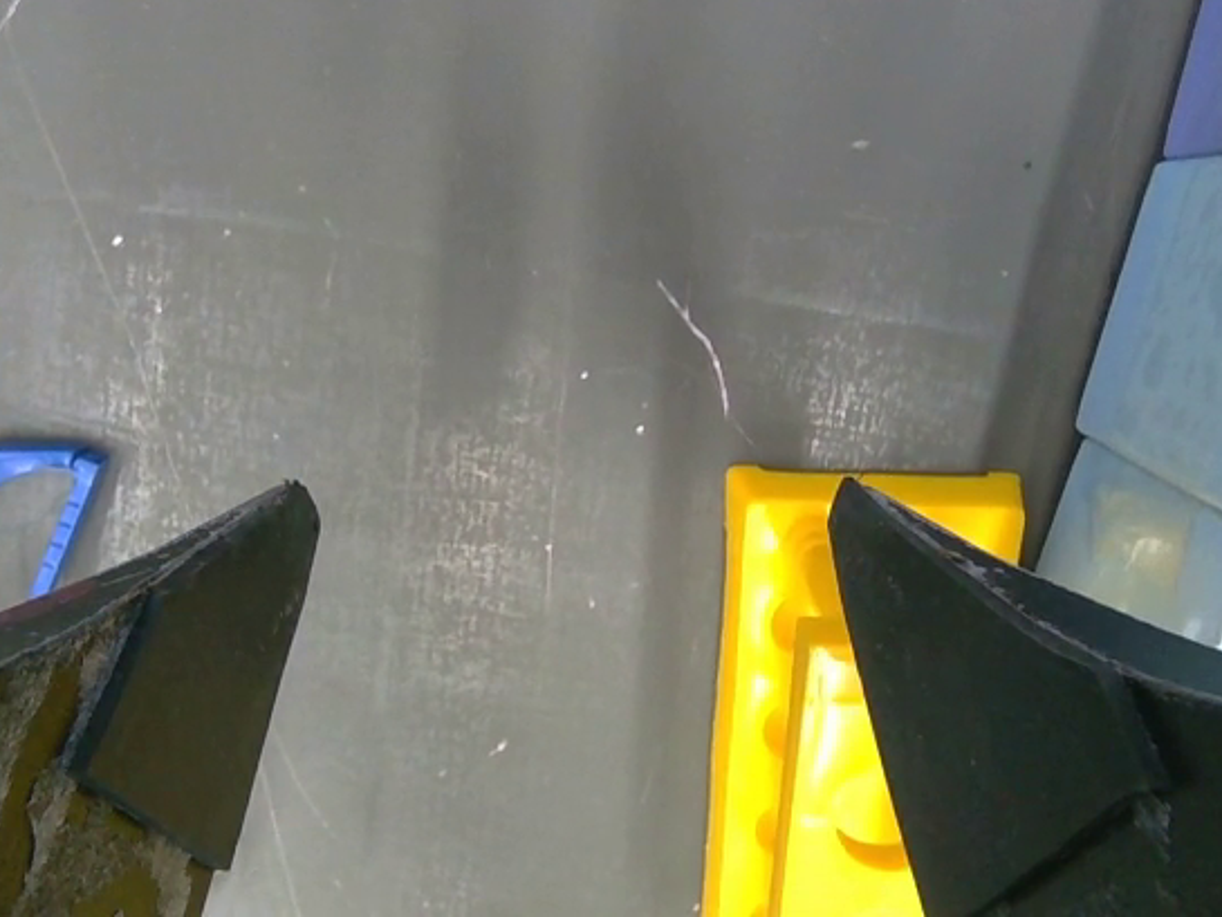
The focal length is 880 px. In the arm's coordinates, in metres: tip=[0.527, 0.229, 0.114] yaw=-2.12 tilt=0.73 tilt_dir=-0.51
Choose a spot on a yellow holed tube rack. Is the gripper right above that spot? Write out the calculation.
Yellow holed tube rack: pixel (806, 844)
Spot straight below the gripper: (588, 412)
Offset right in the picture ≈ 0.051 m
Offset up in the picture ≈ -0.089 m
Picture right, in the arm's axes = (cos(yaw), sin(yaw)) = (cos(-2.12), sin(-2.12)) = (-0.522, -0.853)
Picture up, in the arm's axes = (-sin(yaw), cos(yaw)) = (0.853, -0.522)
Move = offset right × picture right + offset up × picture up = 0.051 × (-0.522, -0.853) + (-0.089) × (0.853, -0.522) = (-0.103, 0.003) m
New position = tip + move = (0.527, 0.229) + (-0.103, 0.003) = (0.424, 0.232) m
Distance to move = √((-0.103)² + 0.003²) = 0.103 m
Lined up (within 0.02 m)? 0.103 ≥ 0.02, so no
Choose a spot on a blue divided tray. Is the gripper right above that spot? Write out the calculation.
Blue divided tray: pixel (1193, 395)
Spot straight below the gripper: (588, 412)
Offset right in the picture ≈ 0.132 m
Offset up in the picture ≈ 0.014 m
Picture right, in the arm's axes = (cos(yaw), sin(yaw)) = (cos(-2.12), sin(-2.12)) = (-0.522, -0.853)
Picture up, in the arm's axes = (-sin(yaw), cos(yaw)) = (0.853, -0.522)
Move = offset right × picture right + offset up × picture up = 0.132 × (-0.522, -0.853) + 0.014 × (0.853, -0.522) = (-0.057, -0.120) m
New position = tip + move = (0.527, 0.229) + (-0.057, -0.120) = (0.470, 0.109) m
Distance to move = √((-0.057)² + (-0.120)²) = 0.133 m
Lined up (within 0.02 m)? 0.133 ≥ 0.02, so no
